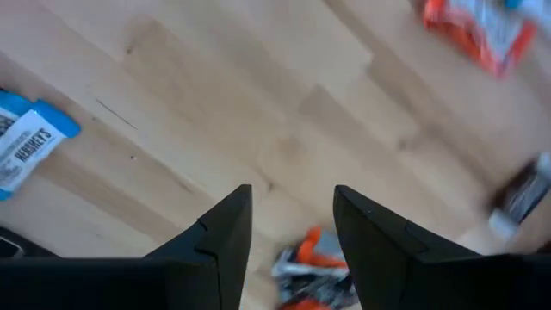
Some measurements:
<question>Horizontal alignment with the red candy at (309, 259) requires moving which way, left or right?</question>
<answer>Right</answer>
<question>In the tool frame, what's the up/down move from the current aim to the red candy at (309, 259)?</question>
<answer>Down: 126 millimetres</answer>
<question>Tell me whether the jaws would still fall short of the red candy at (309, 259) once pushed 300 millimetres along their axis.</question>
<answer>No</answer>
